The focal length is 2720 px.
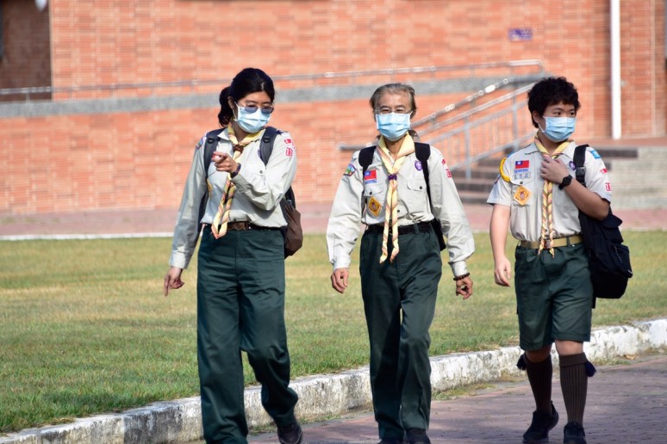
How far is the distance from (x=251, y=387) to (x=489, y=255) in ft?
43.2

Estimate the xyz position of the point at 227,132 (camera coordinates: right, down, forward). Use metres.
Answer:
(-0.53, -0.44, 13.56)

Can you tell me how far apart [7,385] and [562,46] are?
32.7 meters

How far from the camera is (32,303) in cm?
2349

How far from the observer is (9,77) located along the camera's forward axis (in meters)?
48.4

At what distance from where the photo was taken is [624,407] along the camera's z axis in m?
15.7

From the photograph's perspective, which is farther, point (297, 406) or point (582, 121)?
point (582, 121)

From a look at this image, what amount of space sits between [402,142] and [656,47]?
34.7 m

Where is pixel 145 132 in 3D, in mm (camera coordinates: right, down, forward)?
(-3047, -1457, 44101)

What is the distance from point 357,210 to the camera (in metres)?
13.8

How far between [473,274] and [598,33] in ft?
73.4

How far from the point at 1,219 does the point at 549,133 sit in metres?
28.2

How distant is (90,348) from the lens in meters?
18.5

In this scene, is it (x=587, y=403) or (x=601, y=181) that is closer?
(x=601, y=181)

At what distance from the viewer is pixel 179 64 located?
45858 millimetres

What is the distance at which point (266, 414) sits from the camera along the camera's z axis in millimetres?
15798

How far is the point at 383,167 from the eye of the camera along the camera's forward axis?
1369cm

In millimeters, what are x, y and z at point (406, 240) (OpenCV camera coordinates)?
(361, 92, 13492)

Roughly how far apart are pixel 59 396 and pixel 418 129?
30920 millimetres

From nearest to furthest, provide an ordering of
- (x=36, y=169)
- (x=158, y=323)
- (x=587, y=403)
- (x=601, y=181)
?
(x=601, y=181) → (x=587, y=403) → (x=158, y=323) → (x=36, y=169)

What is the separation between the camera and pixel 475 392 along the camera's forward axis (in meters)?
17.3

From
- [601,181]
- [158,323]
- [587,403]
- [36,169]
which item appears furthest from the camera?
[36,169]

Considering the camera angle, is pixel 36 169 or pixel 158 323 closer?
pixel 158 323
